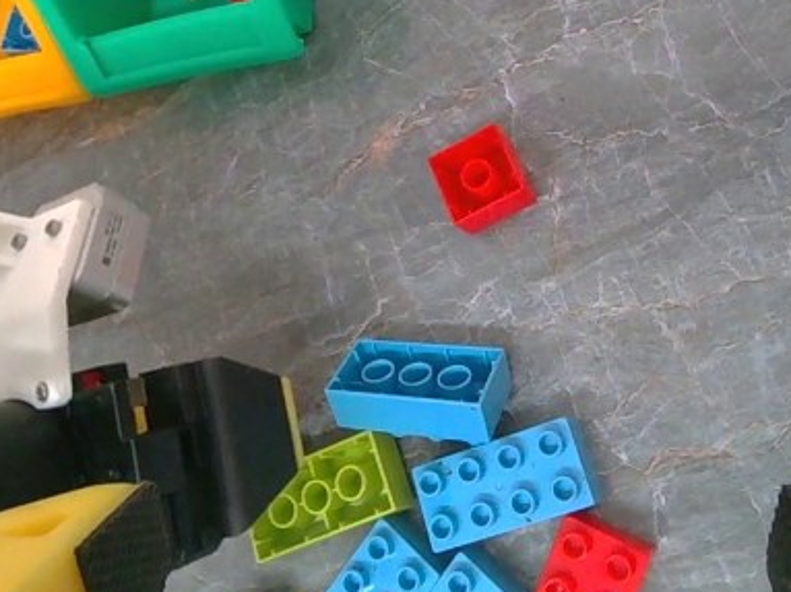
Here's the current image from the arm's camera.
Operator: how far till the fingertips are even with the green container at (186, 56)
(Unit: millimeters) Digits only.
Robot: 300
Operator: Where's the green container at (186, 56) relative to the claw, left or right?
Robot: left
